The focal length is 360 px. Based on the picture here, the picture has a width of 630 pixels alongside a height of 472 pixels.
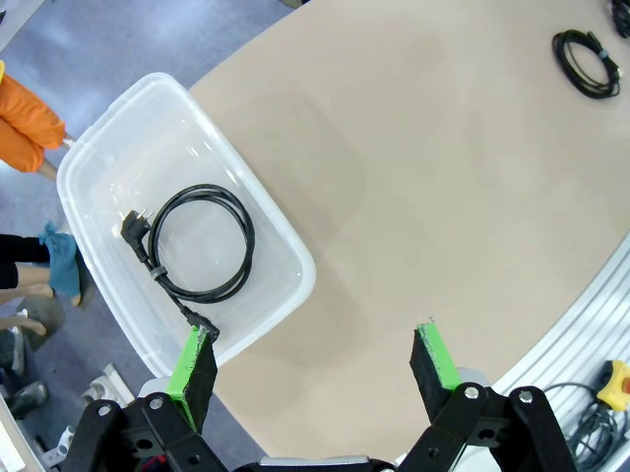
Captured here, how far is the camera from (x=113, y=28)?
161.6 centimetres

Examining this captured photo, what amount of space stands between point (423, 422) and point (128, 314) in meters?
0.382

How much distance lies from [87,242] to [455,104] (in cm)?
50.5

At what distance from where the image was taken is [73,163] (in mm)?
385

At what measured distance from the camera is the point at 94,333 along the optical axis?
1.432 metres

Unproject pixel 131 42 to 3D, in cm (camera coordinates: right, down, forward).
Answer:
(-101.5, -110.6, 157.8)

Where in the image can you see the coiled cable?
(197, 246)

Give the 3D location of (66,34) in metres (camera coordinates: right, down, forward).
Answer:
(-1.675, -1.401, 1.686)

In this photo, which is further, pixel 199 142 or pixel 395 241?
pixel 199 142

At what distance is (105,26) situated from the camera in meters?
1.629

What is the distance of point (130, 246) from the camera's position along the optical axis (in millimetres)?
427

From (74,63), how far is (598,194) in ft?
8.135

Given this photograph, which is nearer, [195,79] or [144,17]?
[195,79]

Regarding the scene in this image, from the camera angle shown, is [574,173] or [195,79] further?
[195,79]

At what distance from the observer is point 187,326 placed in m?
0.434

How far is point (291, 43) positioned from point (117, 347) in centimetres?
148.9

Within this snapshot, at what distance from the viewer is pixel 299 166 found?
0.457 metres

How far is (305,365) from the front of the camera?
0.432m
